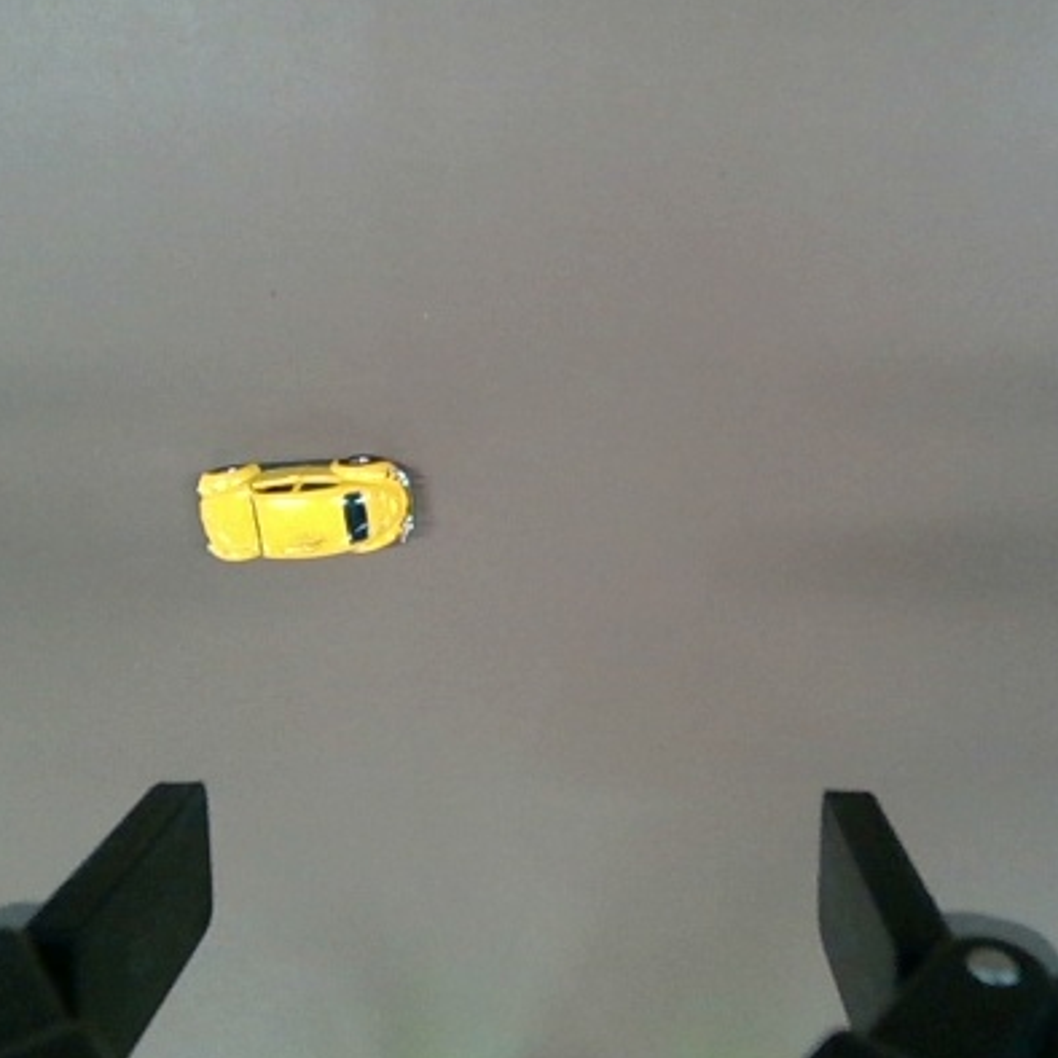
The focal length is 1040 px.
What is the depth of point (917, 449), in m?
0.515
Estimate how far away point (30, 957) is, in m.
0.106
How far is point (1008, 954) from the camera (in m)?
0.105
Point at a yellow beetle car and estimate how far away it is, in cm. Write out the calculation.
Position in the image: (296, 508)
Edge pixels: (202, 516), (411, 502)
Span in pixels = sqrt((411 - 202)^2 + (516 - 502)^2) = 209 px
Actual span ≈ 10.4 cm
Depth = focal length * actual span / span in pixels = 1040 * 10.4 / 209 = 51.8 cm
